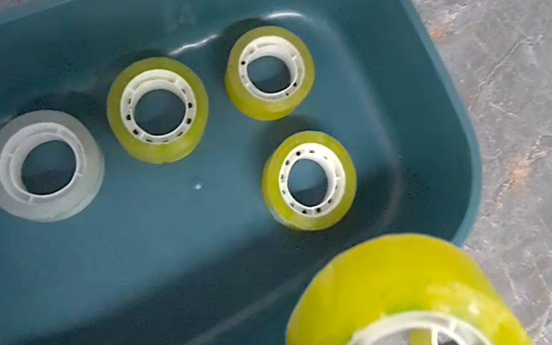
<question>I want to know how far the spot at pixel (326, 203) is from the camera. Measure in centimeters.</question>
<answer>25.7 centimeters.</answer>
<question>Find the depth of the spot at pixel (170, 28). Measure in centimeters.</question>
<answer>25.3 centimeters.</answer>
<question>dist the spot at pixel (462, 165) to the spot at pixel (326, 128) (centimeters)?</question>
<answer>8.1 centimeters.</answer>
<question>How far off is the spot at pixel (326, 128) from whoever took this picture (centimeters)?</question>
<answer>27.5 centimeters.</answer>
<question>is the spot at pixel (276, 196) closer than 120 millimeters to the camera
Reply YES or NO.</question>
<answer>NO.</answer>
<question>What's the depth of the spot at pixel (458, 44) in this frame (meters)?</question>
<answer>0.304 meters.</answer>
